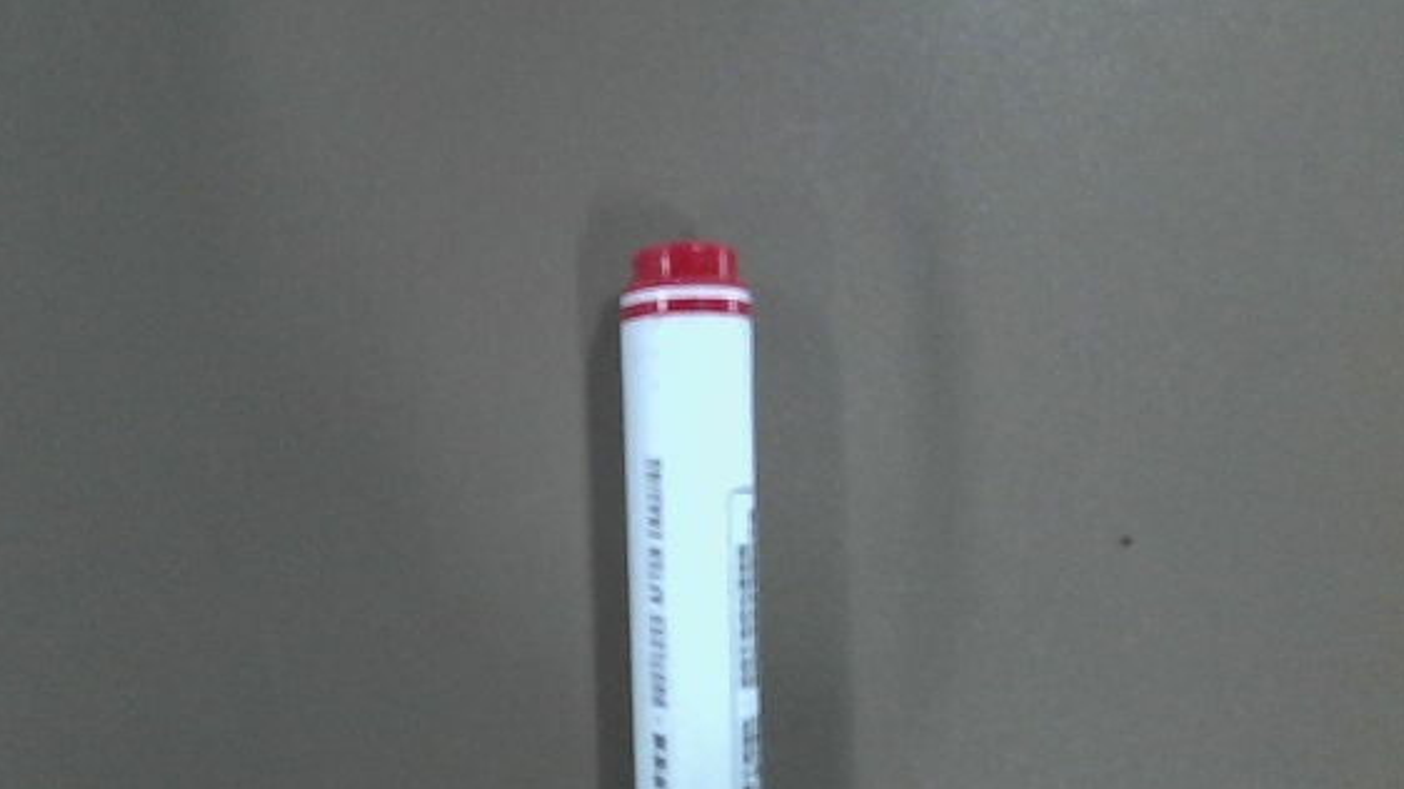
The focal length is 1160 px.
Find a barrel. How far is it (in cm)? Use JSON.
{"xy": [693, 667], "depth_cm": 13.3}
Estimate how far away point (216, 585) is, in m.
0.152
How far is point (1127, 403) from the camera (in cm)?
15.4
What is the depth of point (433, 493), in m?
0.153
